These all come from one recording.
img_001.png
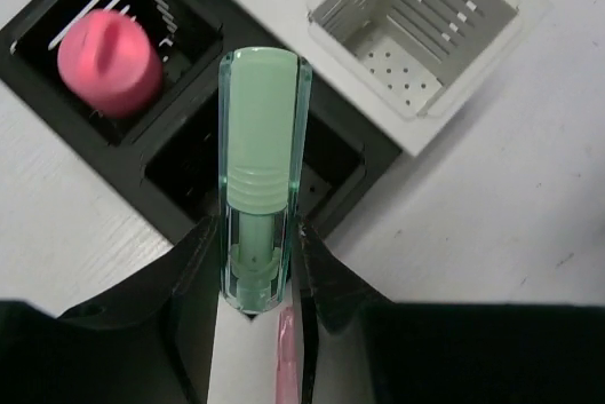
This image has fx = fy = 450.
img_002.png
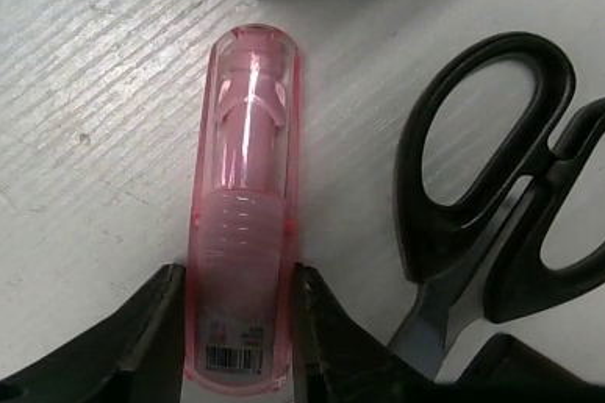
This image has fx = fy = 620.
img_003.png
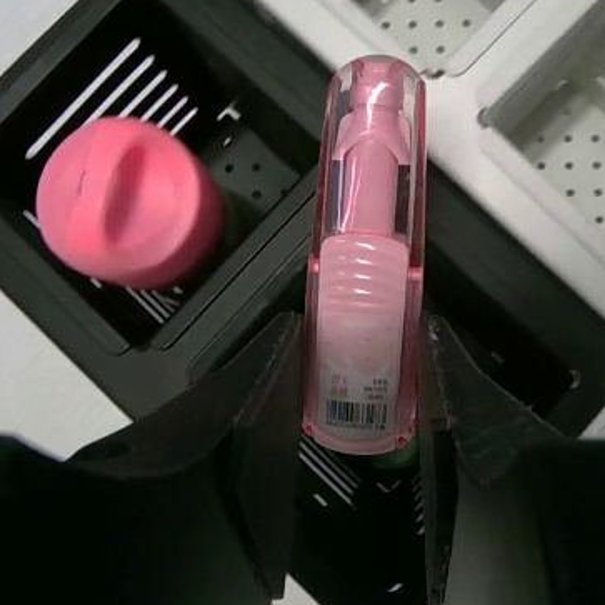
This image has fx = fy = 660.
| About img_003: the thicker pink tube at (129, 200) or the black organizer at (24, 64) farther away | black organizer |
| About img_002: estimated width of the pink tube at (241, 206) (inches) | 1 |
